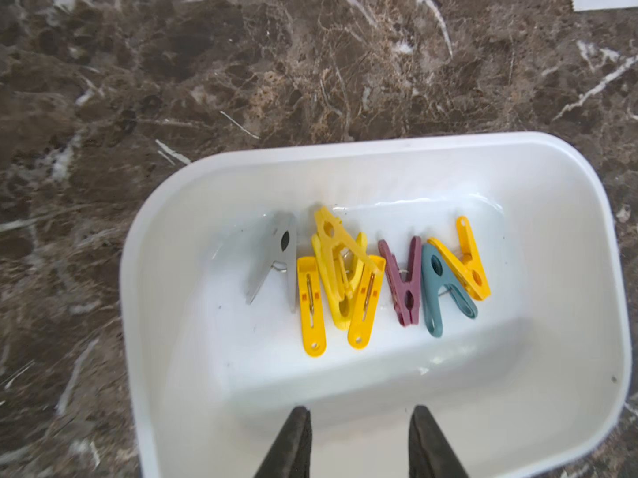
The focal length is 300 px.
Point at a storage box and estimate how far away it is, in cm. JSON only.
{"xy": [582, 267], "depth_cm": 18.0}
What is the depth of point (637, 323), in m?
0.250
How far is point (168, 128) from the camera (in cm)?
18.0
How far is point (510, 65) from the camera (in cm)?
23.4
